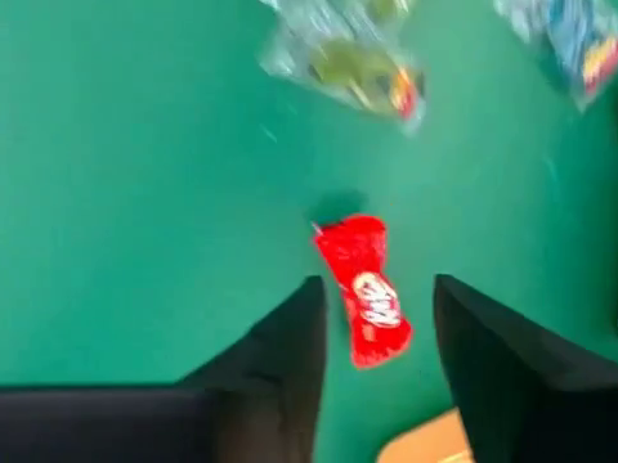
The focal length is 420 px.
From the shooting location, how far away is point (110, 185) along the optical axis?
0.642 feet

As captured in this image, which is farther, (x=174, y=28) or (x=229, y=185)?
(x=229, y=185)

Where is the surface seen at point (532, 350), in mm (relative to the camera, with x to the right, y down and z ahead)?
(35, 19, 63)

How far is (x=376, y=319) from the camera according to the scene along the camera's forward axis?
0.186 m

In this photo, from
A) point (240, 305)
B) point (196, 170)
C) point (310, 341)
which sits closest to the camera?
point (310, 341)

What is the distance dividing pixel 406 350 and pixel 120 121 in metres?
0.185

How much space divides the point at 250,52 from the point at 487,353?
6.16 inches

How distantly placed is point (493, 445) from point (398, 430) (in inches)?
7.86

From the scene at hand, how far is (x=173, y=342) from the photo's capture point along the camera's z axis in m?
0.223

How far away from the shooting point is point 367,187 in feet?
0.659

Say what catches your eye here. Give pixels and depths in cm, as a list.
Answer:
- small red wrapped KitKat candy (365, 288): 18.3 cm

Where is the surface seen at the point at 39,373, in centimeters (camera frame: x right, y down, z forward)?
(-14.0, 7.4, 22.5)

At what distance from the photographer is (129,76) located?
0.181 meters

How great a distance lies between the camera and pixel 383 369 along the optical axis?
23.6 centimetres

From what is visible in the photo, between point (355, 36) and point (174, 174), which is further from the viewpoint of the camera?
point (174, 174)

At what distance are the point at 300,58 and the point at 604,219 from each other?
0.589 ft

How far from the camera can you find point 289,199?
20.1 cm

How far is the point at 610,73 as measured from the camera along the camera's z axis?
18.8 cm
